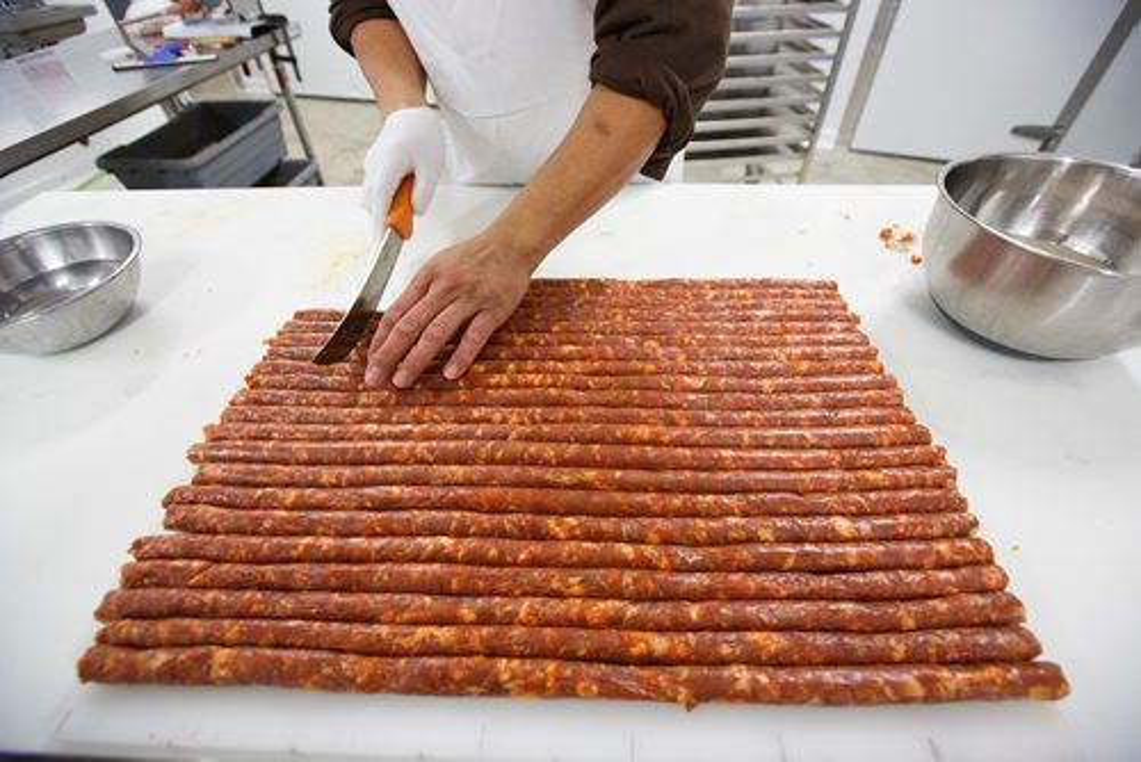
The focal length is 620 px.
[request] How much is the width of the sausage at (573,674)? Tell me briefly.
[reply] It's about 1.9 cm across.
[request] Length of the sausage at (573,674) (longest side)? Tell me briefly.
[reply] It comes to about 67.9 cm.
[request] How far from the camera would you say the knife at (375,277) is? Tell me briefly.
[reply] It's about 63.5 cm away.
[request] Across, is the white glove at (402,160) bigger than 4 cm?
[reply] Yes
[request] dist the sausage at (573,674) to the knife at (375,277)? Tell me briefly.
[reply] Best guess: 42.5 cm.
[request] closer one? the white glove at (402,160) / the sausage at (573,674)
Tell me briefly.
[reply] Closer: the sausage
